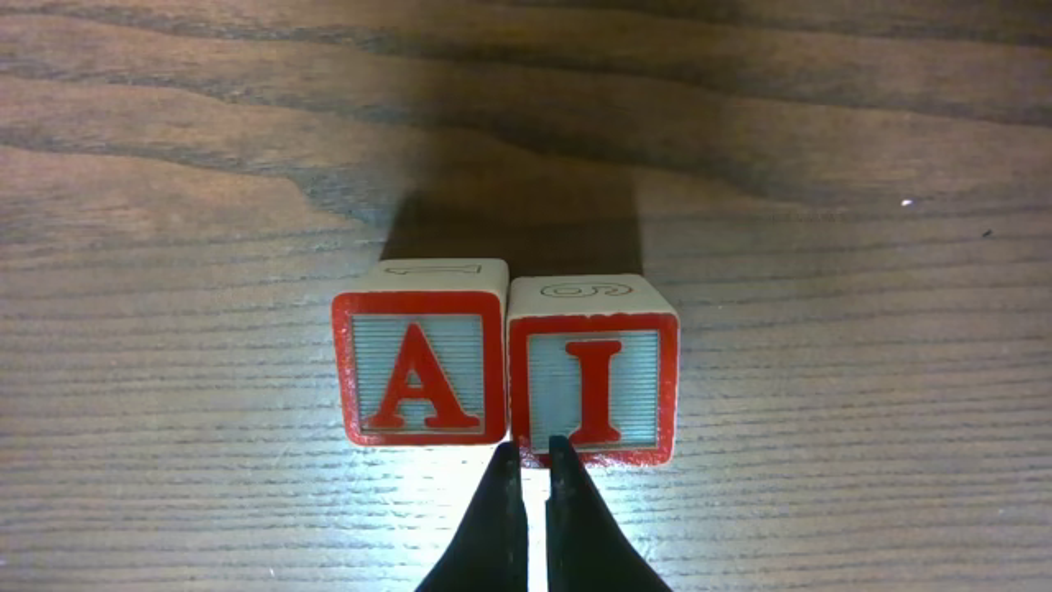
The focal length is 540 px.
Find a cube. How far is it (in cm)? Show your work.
Pixel: (418, 318)
Endpoints: (336, 352), (503, 352)
Size in the image = 503 - 336 = 167 px
Actual size: about 2.9 cm
Distance = focal length * actual size / size in the image = 540 * 2.9 / 167 = 9.4 cm
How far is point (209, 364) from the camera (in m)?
0.12
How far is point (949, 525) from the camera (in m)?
0.13
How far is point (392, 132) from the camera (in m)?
0.11
